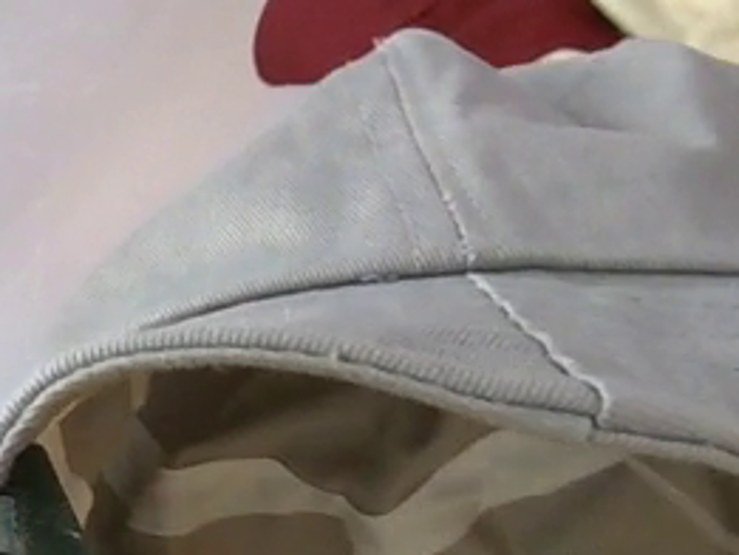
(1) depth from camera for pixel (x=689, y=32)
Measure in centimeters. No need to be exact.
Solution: About 47 cm.
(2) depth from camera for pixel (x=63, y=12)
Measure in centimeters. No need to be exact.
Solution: About 71 cm.
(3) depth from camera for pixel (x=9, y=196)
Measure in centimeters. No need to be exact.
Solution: About 76 cm.
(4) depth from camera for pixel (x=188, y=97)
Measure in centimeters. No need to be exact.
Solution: About 76 cm.
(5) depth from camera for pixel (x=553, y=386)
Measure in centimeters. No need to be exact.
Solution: About 13 cm.
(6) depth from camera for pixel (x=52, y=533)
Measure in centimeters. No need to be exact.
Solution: About 11 cm.
